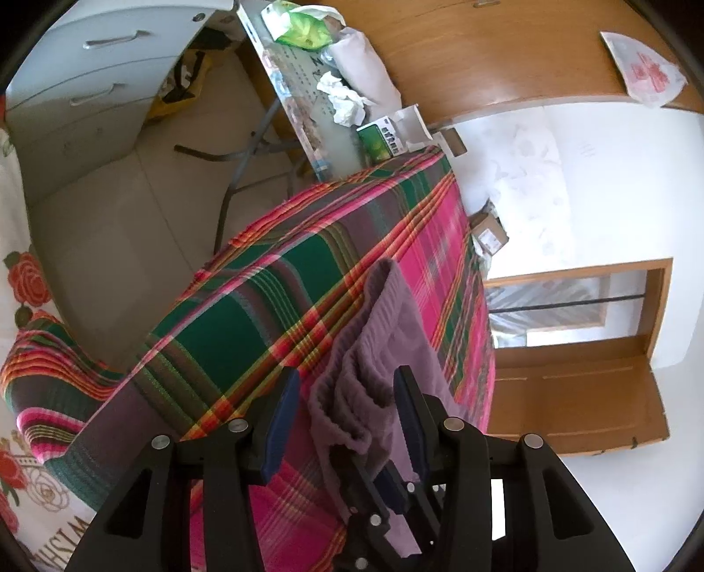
[request] Work out how far the purple fleece garment at (387, 317) is from the camera's viewpoint. I need it in millimeters. Digits only.
[reply] 191
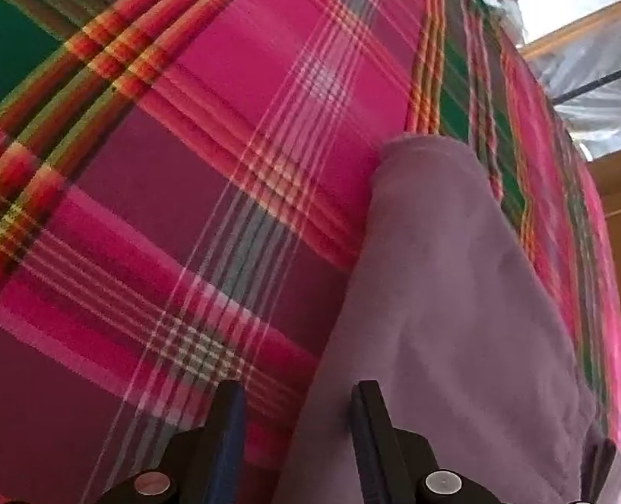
[request] Work out how far the spot at (388, 11) is from the camera's viewpoint. I need it in millimeters. Digits only.
[reply] 305
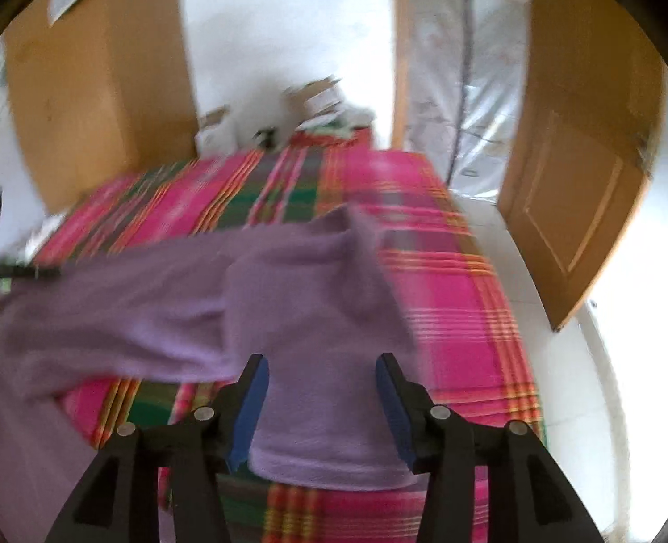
[request] Work out how far the spot at (331, 75) is from the camera's viewpoint. I need it in millimeters. Digits only.
[reply] 1008
